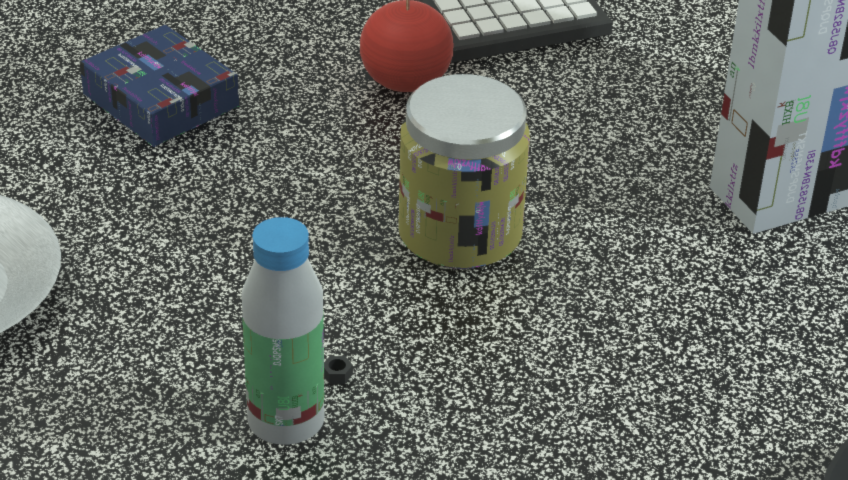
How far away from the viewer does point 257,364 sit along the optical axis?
3.380 feet

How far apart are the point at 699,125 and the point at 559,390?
298 mm

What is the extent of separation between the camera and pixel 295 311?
1.003 meters

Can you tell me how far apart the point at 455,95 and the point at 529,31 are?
240 mm

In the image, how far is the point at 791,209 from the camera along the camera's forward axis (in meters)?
1.226

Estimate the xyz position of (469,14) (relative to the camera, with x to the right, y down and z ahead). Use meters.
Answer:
(0.034, -0.170, 1.396)

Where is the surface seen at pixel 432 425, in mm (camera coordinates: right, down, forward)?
(5, 108, 1079)

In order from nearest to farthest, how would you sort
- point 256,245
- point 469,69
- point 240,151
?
point 256,245
point 240,151
point 469,69

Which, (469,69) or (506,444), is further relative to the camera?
(469,69)

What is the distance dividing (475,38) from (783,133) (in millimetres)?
285

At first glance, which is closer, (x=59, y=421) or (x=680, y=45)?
(x=59, y=421)

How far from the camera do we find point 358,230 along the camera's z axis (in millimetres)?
1217

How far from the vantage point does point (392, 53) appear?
1300 millimetres

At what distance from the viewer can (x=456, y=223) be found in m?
1.158

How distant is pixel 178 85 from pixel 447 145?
0.252 metres

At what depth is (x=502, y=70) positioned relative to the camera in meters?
1.366

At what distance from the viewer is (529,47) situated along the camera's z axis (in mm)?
1385
